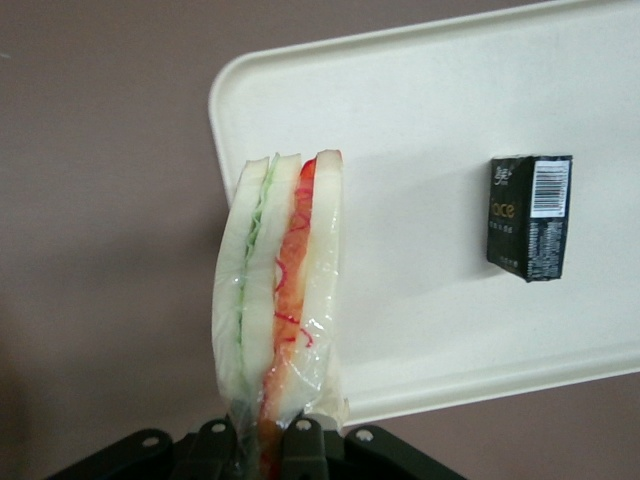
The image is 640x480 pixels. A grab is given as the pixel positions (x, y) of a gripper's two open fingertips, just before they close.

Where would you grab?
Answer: [[510, 279], [532, 147]]

